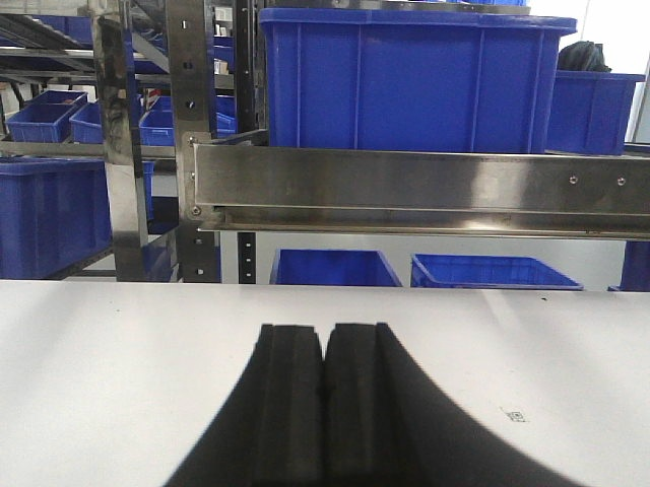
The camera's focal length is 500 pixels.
Query: What is the distance between the point at 64,430 and the point at 468,196, measured point to point?
(A) 18 in
(B) 30 in
Result: A
Query: What's the camera's distance to the point at 582,341?
(A) 22 in
(B) 35 in
(C) 55 in
Result: A
Query: Roughly how far is the point at 153,328 from the point at 287,202 in the actual scene?
(A) 17 in
(B) 8 in
Result: B
Query: Quick one: depth of the point at 468,196?
(A) 23 in
(B) 8 in
(C) 14 in
(D) 40 in
Result: A
Query: the point at 153,328 further from lens than the point at 78,66
(A) Yes
(B) No
Result: B
Query: Find the depth of the point at 503,195.
(A) 23 in
(B) 16 in
Result: A
